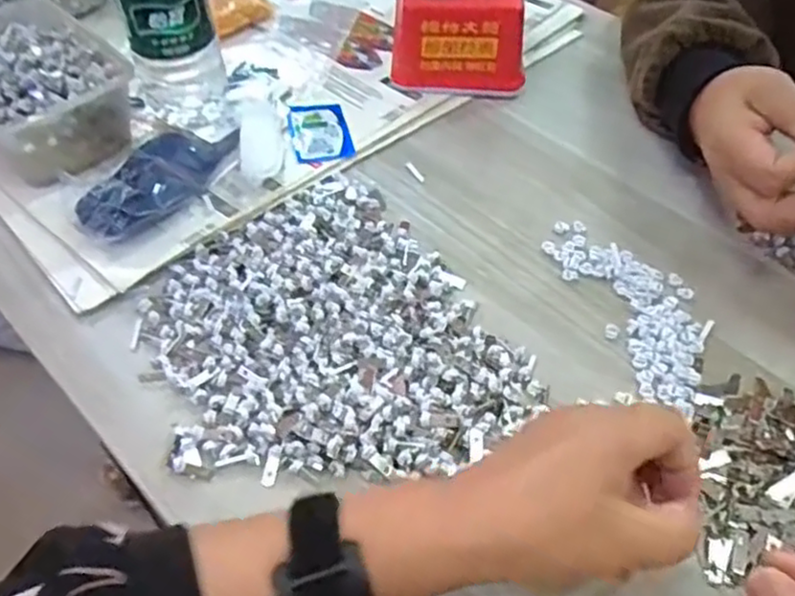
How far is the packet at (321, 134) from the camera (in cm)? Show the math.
Edge pixels: (290, 135), (351, 135)
True span: about 4.8 cm
Span in the image = 351 - 290 = 61 px
Focal length: about 700 px
Depth = focal length * true span / span in the image = 700 * 4.8 / 61 = 55.1 cm
